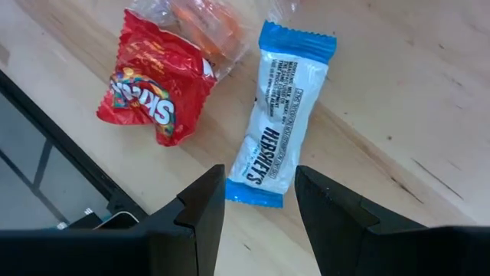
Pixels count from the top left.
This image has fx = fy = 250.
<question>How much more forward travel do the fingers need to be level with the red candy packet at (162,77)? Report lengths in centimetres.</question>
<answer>around 3.7 centimetres</answer>
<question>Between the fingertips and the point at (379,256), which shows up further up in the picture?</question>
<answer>the fingertips</answer>
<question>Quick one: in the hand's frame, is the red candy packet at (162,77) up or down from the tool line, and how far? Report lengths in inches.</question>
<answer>up: 1.5 inches</answer>
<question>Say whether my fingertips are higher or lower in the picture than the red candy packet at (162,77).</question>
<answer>lower</answer>
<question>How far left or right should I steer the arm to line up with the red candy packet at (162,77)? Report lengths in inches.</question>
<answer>left: 2.1 inches</answer>
